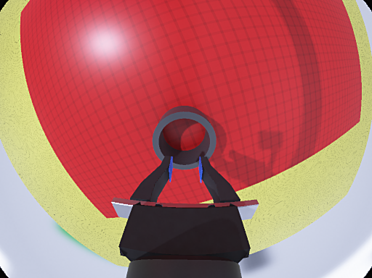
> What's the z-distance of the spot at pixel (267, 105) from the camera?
23.0 cm
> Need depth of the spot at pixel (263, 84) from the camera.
21.5 cm
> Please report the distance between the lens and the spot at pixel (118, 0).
14.2 cm
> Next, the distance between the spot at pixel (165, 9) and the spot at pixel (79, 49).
17.6 cm
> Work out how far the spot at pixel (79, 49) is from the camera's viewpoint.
17.5 cm
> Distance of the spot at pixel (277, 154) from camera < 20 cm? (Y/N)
N
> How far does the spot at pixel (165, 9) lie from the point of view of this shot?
16.0 cm
